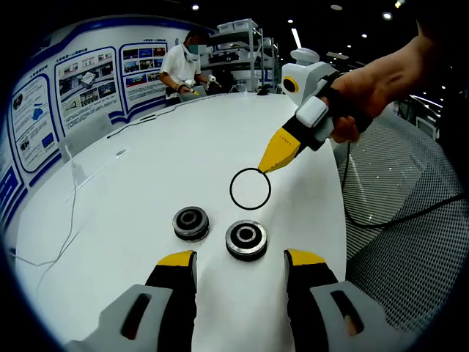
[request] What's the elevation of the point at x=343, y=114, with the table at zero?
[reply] Approx. 12.3 centimetres.
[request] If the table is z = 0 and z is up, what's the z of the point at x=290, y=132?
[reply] Approx. 10.2 centimetres.
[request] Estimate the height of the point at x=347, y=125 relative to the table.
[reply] Approx. 11.1 centimetres.
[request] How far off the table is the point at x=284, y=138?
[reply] Approx. 9.8 centimetres.
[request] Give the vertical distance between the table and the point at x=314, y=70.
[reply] Approx. 17.2 centimetres.
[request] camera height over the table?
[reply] Approx. 15.4 centimetres.
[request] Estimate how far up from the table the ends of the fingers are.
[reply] Approx. 3.7 centimetres.
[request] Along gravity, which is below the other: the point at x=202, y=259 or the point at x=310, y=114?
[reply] The point at x=202, y=259.
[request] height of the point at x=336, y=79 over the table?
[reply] Approx. 16.5 centimetres.
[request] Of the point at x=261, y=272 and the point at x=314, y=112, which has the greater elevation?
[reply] The point at x=314, y=112.
